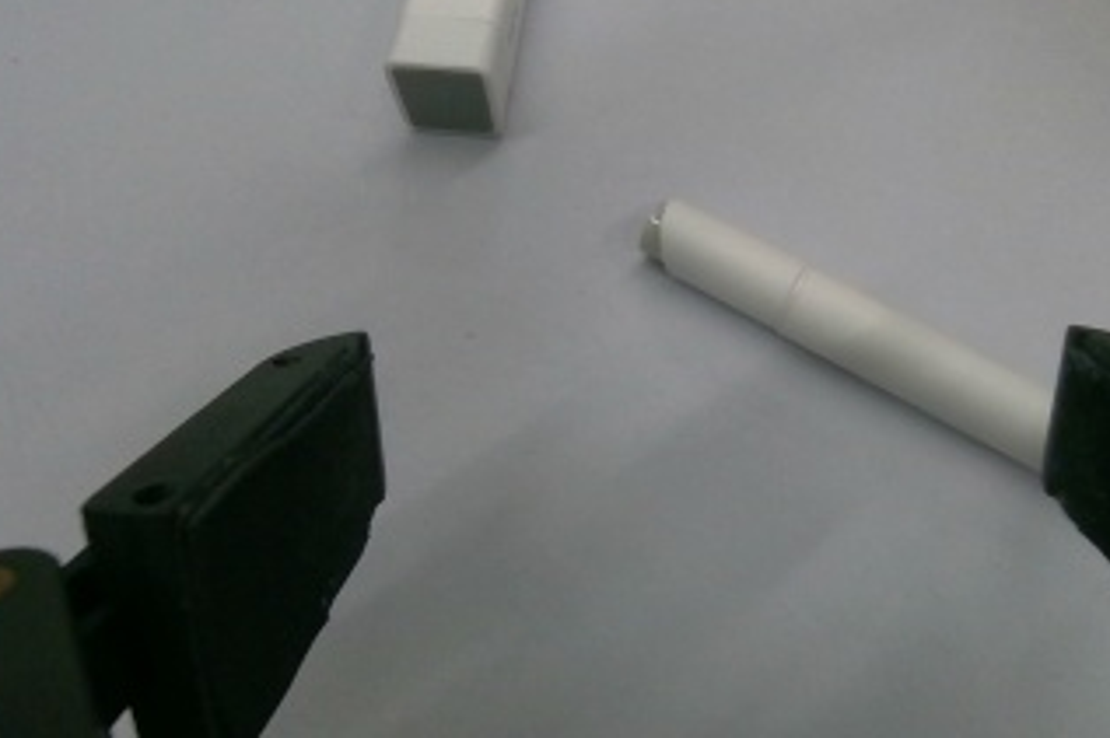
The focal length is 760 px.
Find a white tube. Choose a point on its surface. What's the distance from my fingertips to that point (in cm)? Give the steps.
Where the fingertips would meet: at (703, 361), depth ≈ 11.2 cm
White tube: at (821, 313), depth ≈ 12.9 cm
Forward = object depth − fingertip depth = 12.9 − 11.2 = 1.7 cm
Right of the fingertips ≈ 2.2 cm
Down from the fingertips ≈ -0.7 cm
Straight-line distance = √(forward² + right² + down²) = √(1.7² + 2.2² + (-0.7)²) = 2.9 cm
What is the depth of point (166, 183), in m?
0.148
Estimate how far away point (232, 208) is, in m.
0.146
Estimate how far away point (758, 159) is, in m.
0.154
